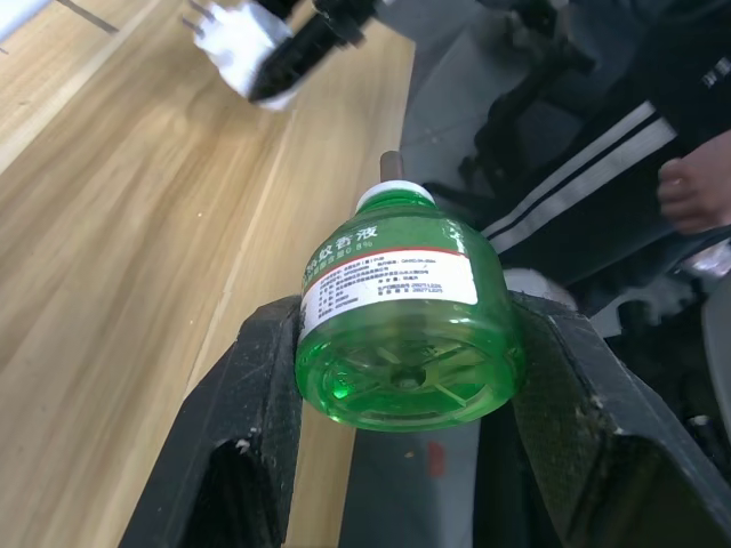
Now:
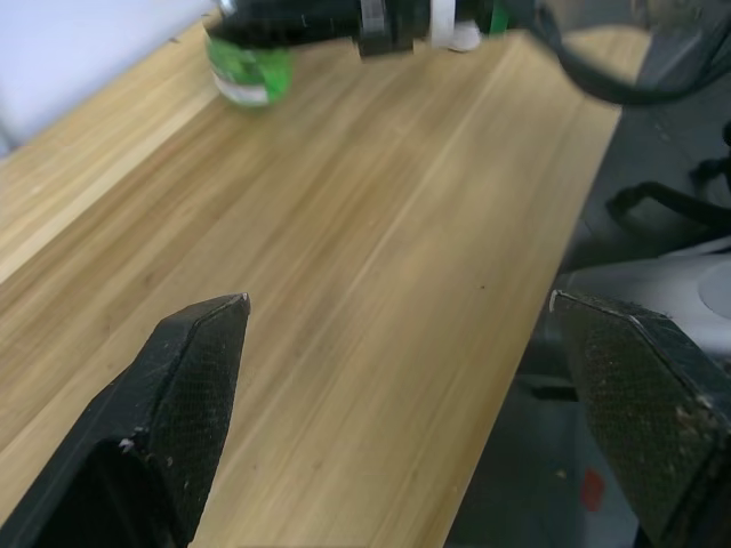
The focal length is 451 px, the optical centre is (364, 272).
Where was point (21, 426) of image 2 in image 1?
out of view
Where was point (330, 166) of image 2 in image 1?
[133, 253]
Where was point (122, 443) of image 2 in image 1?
on the gripper
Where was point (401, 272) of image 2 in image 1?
hidden
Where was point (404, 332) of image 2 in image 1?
hidden
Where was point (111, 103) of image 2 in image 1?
out of view
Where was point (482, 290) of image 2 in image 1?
hidden
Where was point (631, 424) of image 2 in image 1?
on the gripper
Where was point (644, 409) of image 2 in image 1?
on the gripper
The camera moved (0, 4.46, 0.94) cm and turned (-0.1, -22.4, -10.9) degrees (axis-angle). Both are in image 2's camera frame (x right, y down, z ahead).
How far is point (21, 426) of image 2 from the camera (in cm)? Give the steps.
Match in image 1: out of view, so can't triangulate
Depth ~ 21.3 cm
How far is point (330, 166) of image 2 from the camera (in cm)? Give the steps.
Match in image 1: (133, 253)
Lens distortion: small
Without the rotation = (133, 253) rotated by (0.1, 22.4, 10.9) degrees = (333, 231)
Disparity in y = 231 - 166 = 65 px
Pixels from centre = 231 - 272 = -41 px
Depth = (focal length * move down - pixels from centre * move ahead) / disparity = (451 * 4.46 - (-41) * 0.94) / 65 = (2011.46 - (-38.54)) / 65 = 2050 / 65 = 31.5 cm
